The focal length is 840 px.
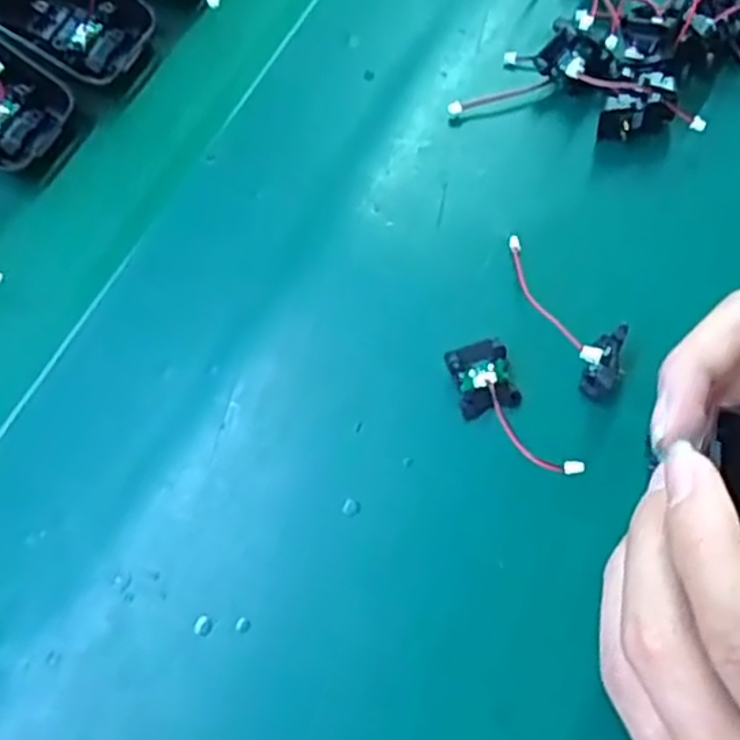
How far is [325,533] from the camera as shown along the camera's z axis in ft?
0.916

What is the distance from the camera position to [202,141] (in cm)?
32.9

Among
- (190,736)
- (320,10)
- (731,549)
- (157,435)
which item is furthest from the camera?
(320,10)

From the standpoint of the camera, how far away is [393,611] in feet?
0.885

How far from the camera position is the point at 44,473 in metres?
0.292

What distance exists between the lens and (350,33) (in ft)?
1.100

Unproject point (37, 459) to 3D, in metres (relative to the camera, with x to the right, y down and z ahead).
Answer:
(-0.110, 0.029, 0.294)

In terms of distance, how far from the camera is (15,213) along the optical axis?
13.26 inches

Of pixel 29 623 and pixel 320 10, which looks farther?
pixel 320 10

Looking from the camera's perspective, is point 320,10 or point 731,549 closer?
point 731,549

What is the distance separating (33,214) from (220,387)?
0.366 ft

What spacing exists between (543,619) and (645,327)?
0.343 feet

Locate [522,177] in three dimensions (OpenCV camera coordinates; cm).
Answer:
(5.9, -7.4, 31.2)

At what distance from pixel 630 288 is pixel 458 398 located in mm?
75

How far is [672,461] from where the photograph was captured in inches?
7.74

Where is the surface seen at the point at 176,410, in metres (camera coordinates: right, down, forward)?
(-0.065, 0.013, 0.295)

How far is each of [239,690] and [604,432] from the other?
142mm

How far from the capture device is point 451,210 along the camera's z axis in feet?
1.023

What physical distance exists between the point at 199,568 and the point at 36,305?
123 mm

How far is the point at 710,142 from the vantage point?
1.017ft

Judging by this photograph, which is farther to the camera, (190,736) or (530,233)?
(530,233)

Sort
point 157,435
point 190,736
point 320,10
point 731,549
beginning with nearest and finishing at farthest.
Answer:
point 731,549 → point 190,736 → point 157,435 → point 320,10

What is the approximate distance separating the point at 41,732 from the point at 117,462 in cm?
8.2
